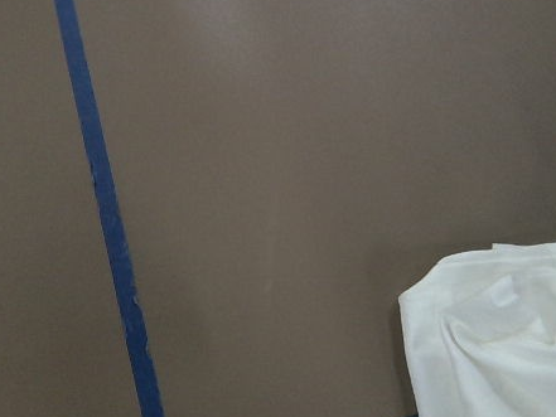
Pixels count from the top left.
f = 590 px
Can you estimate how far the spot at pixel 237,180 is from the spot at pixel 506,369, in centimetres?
15.9 centimetres.

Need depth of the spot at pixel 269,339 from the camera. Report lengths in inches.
11.1 inches.

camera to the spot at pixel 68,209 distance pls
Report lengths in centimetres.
29.5 centimetres.

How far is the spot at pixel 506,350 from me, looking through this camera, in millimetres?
274 millimetres.

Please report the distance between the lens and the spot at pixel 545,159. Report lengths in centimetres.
30.1 centimetres.

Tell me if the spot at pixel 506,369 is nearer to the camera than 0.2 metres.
No.

